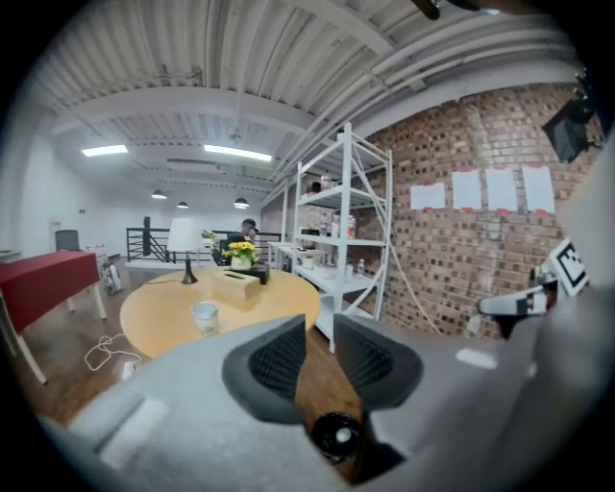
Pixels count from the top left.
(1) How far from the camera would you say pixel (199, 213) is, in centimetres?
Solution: 445.1 cm
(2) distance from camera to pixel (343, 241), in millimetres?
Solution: 1020 mm
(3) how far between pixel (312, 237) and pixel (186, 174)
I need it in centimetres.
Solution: 491.5 cm
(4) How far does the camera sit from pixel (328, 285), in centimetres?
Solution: 122.1 cm
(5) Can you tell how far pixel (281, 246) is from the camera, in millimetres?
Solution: 2699 mm
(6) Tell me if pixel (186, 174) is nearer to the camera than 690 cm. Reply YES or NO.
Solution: YES
